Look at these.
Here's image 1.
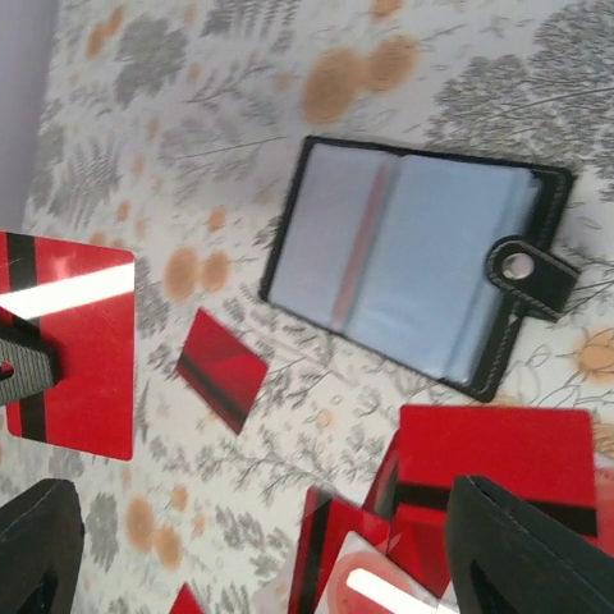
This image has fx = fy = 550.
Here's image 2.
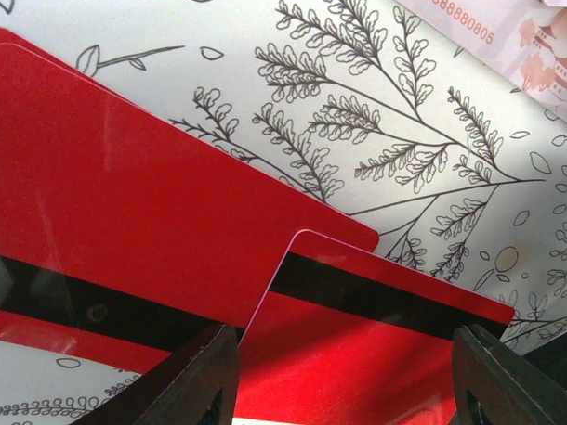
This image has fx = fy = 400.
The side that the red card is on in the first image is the left.
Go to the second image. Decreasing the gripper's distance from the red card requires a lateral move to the left.
